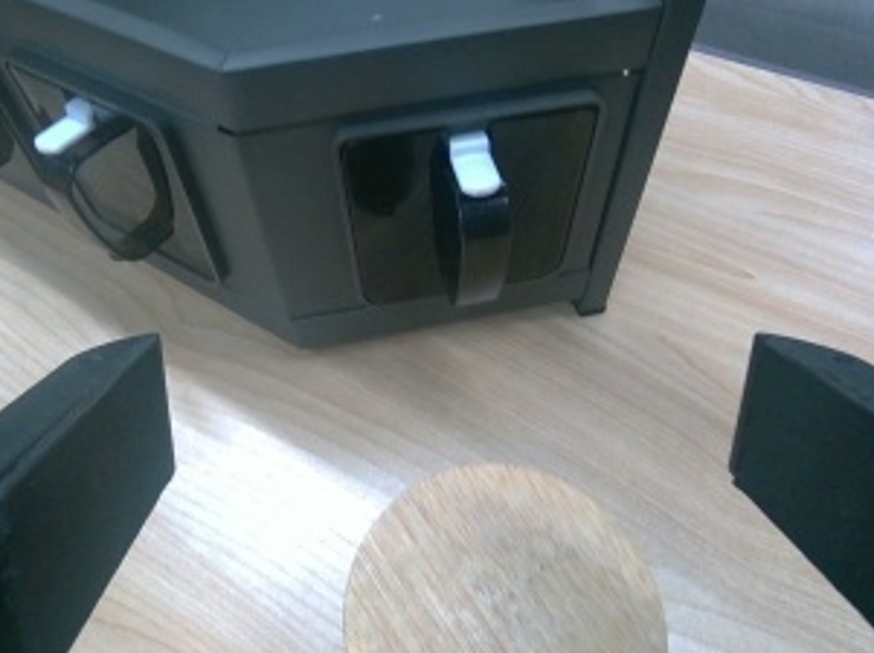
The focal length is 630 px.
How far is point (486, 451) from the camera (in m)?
0.247
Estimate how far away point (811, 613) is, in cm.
20.8
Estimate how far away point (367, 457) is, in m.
0.248
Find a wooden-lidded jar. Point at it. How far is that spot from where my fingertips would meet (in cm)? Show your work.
Where the fingertips would meet: at (446, 353), depth: about 11.2 cm
Wooden-lidded jar: at (503, 567), depth: about 13.8 cm
Forward = object depth - fingertip depth = 13.8 - 11.2 = 2.6 cm
Right of the fingertips: about 1.5 cm
Down from the fingertips: about 4.9 cm
Total distance = sqrt(forward^2 + right^2 + down^2) = sqrt(2.6^2 + 1.5^2 + 4.9^2) = 5.7 cm
